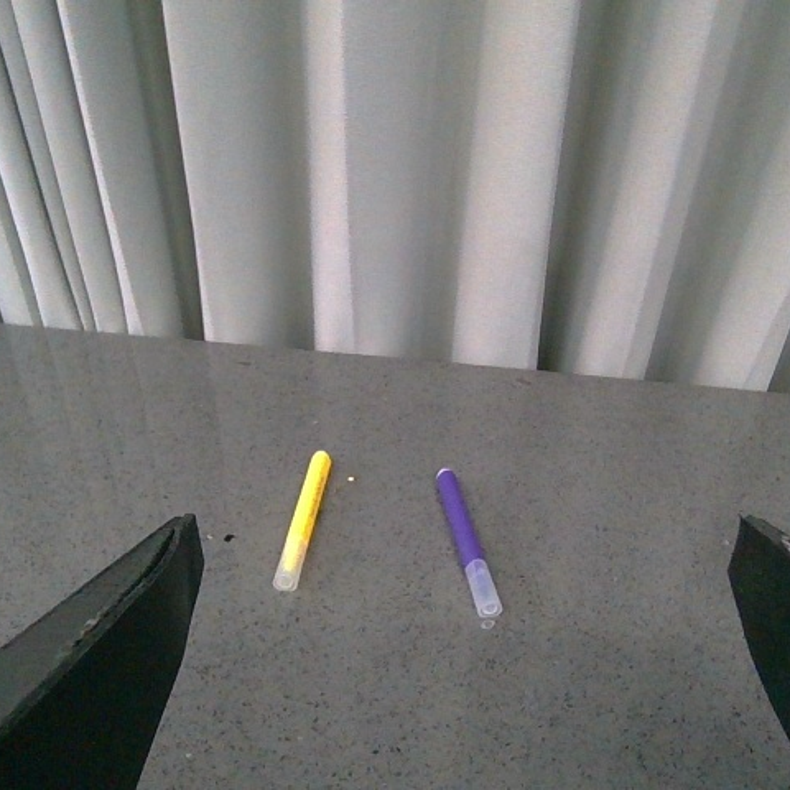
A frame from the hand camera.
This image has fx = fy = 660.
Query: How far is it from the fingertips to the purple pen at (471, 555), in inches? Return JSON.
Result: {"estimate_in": 13.4}
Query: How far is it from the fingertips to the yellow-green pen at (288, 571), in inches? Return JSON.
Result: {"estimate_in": 13.3}
